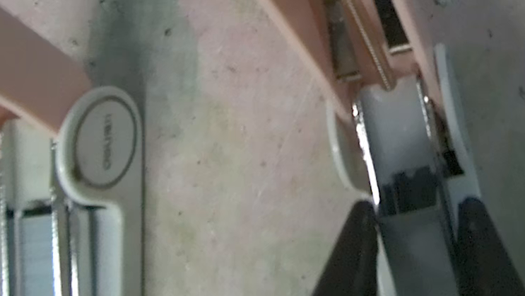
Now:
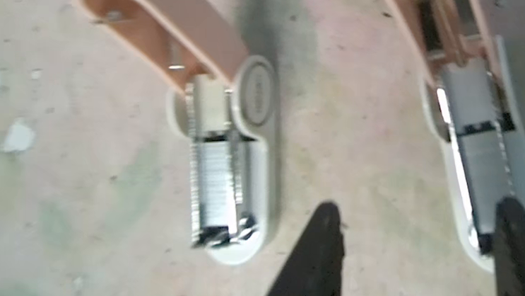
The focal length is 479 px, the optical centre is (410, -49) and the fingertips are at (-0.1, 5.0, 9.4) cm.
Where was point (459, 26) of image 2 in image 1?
[381, 32]
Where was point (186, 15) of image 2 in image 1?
out of view
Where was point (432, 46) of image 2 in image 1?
[342, 62]
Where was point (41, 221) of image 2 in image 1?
out of view
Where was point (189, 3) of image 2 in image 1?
out of view
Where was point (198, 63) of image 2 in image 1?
out of view
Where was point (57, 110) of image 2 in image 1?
out of view
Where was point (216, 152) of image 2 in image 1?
[41, 231]
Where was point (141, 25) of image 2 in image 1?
out of view
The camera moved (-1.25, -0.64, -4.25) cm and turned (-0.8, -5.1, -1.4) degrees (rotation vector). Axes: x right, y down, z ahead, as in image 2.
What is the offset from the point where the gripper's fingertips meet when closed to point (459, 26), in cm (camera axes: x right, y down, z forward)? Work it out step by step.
Match in image 1: (381, 32)
Lens distortion: small
Corrected for the turn = (381, 32) rotated by (0.8, 5.1, 1.4) degrees = (422, 25)
Disparity in x = 422 − 459 = -37 px
Pixels from centre = 422 − 410 = 12 px
Depth = (focal length × move right − pixels from centre × move ahead) / disparity = (479 × (-1.25) − 12 × (-4.25)) / (-37) = (-598.75 − (-51)) / (-37) = -547.75 / (-37) = 14.8 cm
Right of the camera = (x − centre x) × depth / focal length = (459 − 410) × 14.8 / 479 = 1.5 cm
Down from the camera = (y − centre y) × depth / focal length = (26 − (-49)) × 14.8 / 479 = 2.3 cm
From the fingertips = (right, down, depth) − fingertips = (1.5, 2.3, 14.8) − (-0.1, 5.0, 9.4) = (1.6, -2.7, 5.4) cm
Would the fingertips close on that exact spot? no
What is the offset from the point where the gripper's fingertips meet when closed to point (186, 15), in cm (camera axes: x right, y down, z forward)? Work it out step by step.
Match in image 1: out of view, so can't triangulate
Estimated depth ≈ 14.2 cm
Right of the camera = (x − centre x) × depth / focal length = (186 − 410) × 14.2 / 479 = -6.6 cm
Down from the camera = (y − centre y) × depth / focal length = (15 − (-49)) × 14.2 / 479 = 1.9 cm
From the fingertips = (right, down, depth) − fingertips = (-6.6, 1.9, 14.2) − (-0.1, 5.0, 9.4) = (-6.5, -3.1, 4.8) cm
Would the fingertips close on that exact spot? no
